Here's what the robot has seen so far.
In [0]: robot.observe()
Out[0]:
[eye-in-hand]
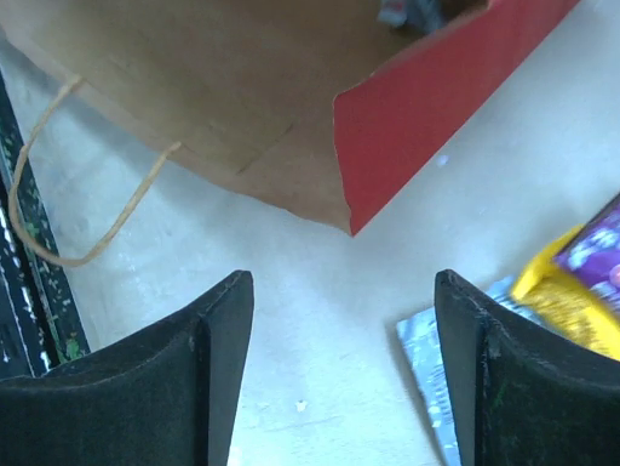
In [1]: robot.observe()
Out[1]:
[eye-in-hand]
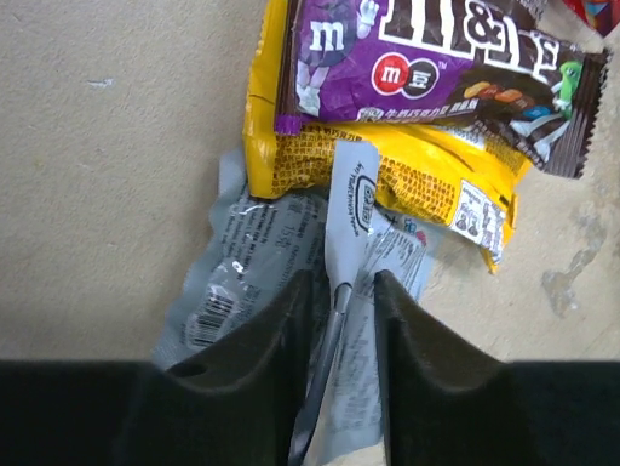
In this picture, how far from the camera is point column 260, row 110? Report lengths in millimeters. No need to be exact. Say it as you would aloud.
one hundred forty-six millimetres

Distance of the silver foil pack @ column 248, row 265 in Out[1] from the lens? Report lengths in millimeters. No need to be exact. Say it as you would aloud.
one hundred fifty-six millimetres

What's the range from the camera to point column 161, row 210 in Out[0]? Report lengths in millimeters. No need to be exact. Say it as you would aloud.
two hundred eighty-seven millimetres

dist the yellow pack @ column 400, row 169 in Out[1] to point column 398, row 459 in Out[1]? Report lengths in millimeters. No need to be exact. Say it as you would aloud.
ninety-one millimetres

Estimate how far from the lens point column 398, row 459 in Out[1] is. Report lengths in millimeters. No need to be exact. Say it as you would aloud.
ninety-four millimetres

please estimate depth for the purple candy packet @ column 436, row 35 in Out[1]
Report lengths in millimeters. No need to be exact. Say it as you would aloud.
one hundred twenty-eight millimetres

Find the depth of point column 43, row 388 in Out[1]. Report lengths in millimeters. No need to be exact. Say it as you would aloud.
thirty-five millimetres

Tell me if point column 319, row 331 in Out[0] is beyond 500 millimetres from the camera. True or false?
false

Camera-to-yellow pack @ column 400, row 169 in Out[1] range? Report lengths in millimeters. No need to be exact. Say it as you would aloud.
one hundred fifty-six millimetres

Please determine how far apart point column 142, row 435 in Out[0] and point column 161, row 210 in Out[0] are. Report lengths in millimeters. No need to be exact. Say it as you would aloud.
two hundred twenty-eight millimetres

